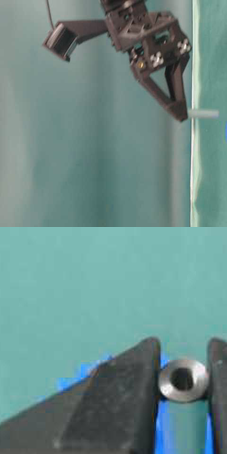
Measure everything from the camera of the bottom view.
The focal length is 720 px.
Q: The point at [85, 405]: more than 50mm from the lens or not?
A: yes
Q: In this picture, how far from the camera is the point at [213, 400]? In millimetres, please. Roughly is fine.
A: Around 133mm.
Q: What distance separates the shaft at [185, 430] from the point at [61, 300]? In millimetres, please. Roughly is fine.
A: The distance is about 177mm.
